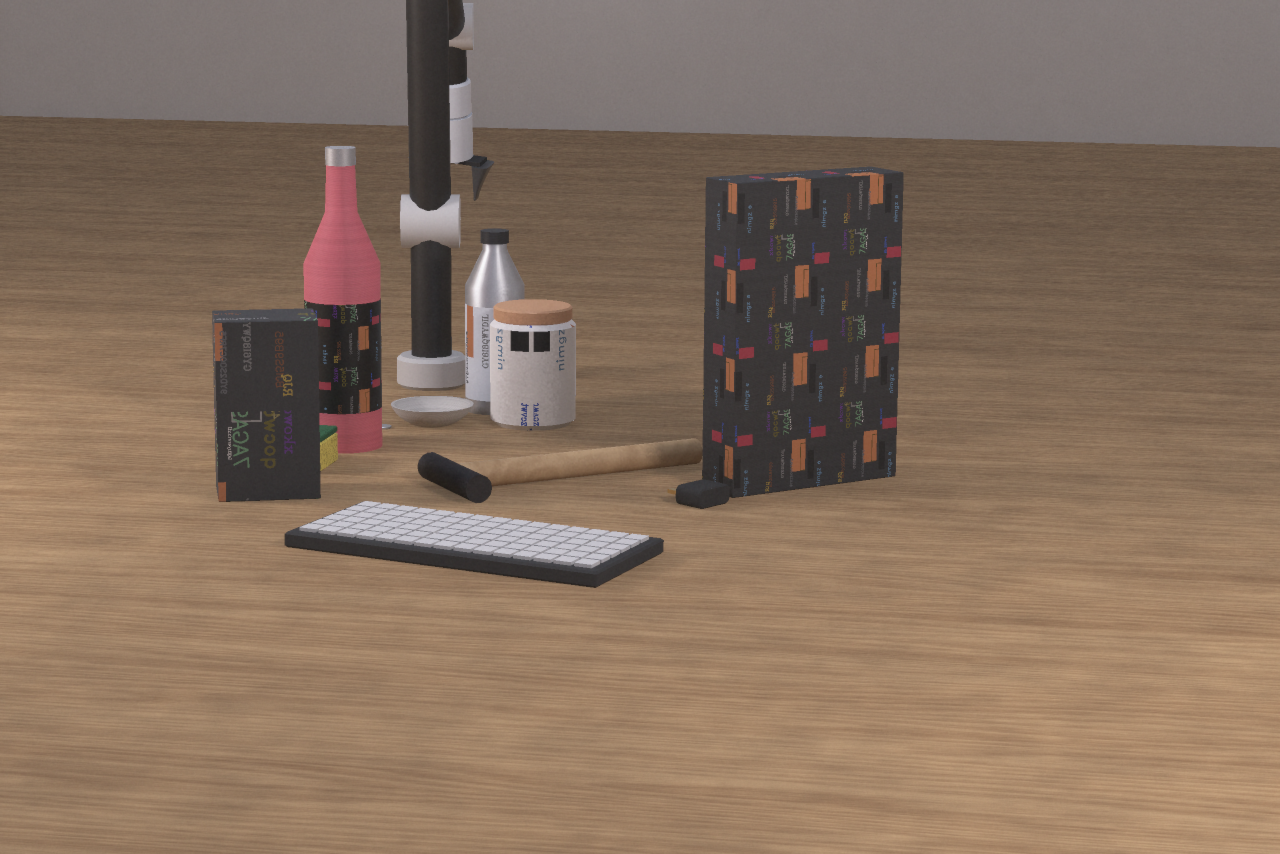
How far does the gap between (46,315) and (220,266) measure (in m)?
0.454

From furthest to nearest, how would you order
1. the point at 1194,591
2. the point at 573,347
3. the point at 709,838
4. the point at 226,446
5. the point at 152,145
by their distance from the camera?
the point at 152,145, the point at 573,347, the point at 226,446, the point at 1194,591, the point at 709,838

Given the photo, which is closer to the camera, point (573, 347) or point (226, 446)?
point (226, 446)

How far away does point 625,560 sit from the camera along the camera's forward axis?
93.33 inches

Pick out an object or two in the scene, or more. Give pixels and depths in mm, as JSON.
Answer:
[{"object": "jar", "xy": [532, 365], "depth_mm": 2917}, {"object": "box", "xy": [801, 328], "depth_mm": 2651}]

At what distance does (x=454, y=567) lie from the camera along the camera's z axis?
2.380m

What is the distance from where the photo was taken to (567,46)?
19.286 feet

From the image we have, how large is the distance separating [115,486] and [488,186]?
7.690 feet

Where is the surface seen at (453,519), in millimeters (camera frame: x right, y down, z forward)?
(-163, 81, 2484)

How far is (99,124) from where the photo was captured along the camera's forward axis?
19.509 feet

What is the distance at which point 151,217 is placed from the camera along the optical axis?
4528mm

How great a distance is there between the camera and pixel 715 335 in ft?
8.667

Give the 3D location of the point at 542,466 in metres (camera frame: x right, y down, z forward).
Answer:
(-0.093, 0.038, 2.693)

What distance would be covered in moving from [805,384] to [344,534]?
1.602ft

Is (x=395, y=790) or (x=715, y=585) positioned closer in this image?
(x=395, y=790)

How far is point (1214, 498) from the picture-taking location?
2659mm

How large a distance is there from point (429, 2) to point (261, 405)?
61.9 cm

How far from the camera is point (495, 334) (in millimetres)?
2932
